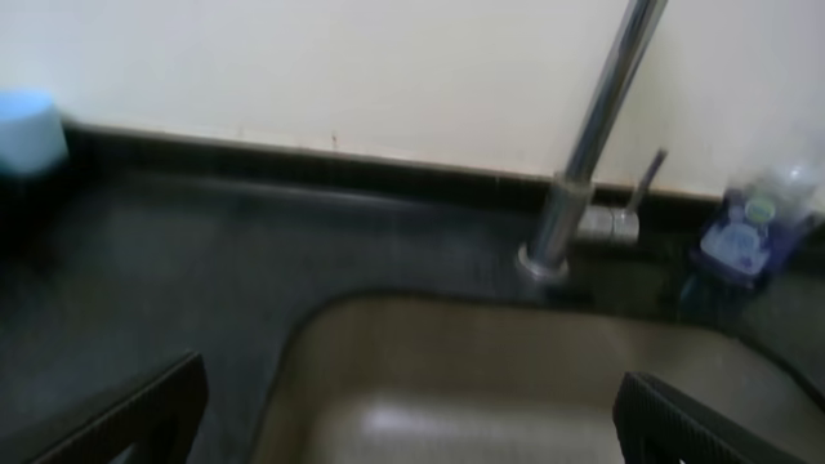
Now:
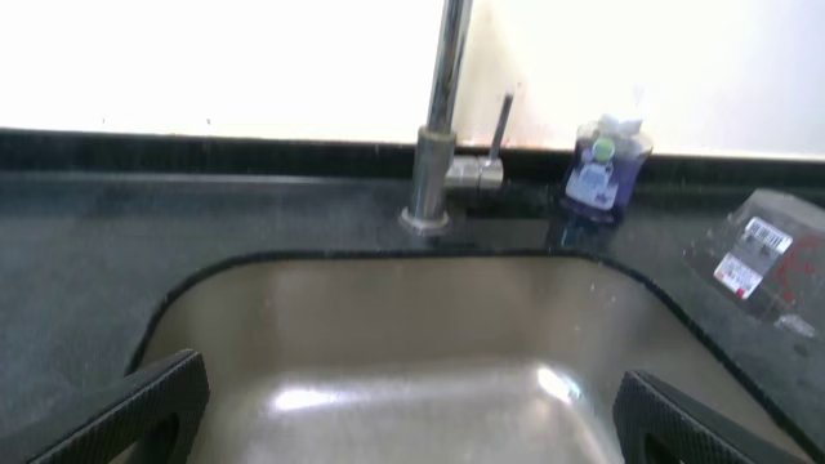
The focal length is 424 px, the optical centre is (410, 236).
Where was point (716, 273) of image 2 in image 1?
out of view
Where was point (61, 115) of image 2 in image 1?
[206, 123]
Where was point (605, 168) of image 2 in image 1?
[757, 230]
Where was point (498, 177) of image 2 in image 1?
[632, 233]
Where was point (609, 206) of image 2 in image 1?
[753, 272]
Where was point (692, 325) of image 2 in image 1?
out of view
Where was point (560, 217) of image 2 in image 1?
[687, 271]
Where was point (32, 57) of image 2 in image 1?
[190, 71]
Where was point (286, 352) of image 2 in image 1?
[387, 375]
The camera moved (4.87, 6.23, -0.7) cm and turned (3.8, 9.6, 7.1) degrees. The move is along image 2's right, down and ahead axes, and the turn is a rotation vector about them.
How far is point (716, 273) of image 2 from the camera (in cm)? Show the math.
Match in image 1: out of view, so can't triangulate
Depth by eye ≈ 40.9 cm
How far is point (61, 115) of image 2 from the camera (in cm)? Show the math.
Match in image 1: (206, 123)
Lens distortion: small
Corrected for the turn = (206, 123) rotated by (-3.8, -9.6, -7.1) degrees = (101, 175)
Parallax in y = 175 - 115 = 60 px
Pixels from centre = 175 - 236 = -61 px
Depth = (focal length · move down - pixels from centre · move ahead) / parallax = (424 · 6.23 - (-61) · (-0.7)) / 60 = (2641.52 - 42.7) / 60 = 2598.82 / 60 = 43.3 cm
